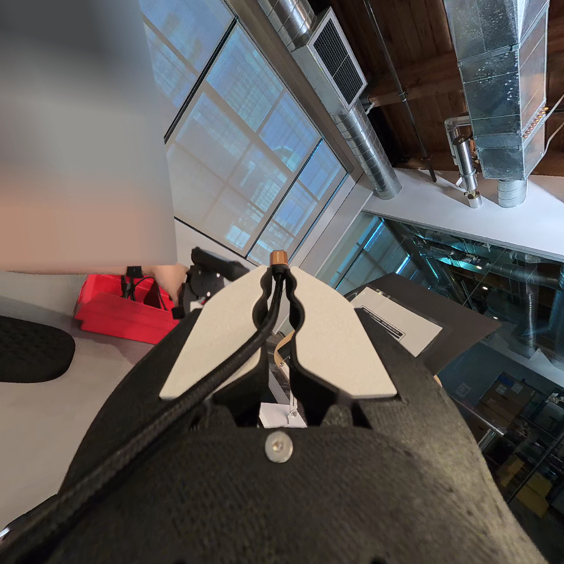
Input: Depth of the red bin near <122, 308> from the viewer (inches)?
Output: ~19.4 in.
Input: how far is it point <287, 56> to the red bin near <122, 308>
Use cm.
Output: ~331.6 cm.
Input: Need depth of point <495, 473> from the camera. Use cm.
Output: ~366.8 cm.
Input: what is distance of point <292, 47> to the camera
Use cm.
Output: ~211.0 cm.
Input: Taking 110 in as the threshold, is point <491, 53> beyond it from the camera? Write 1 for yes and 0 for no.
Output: 0
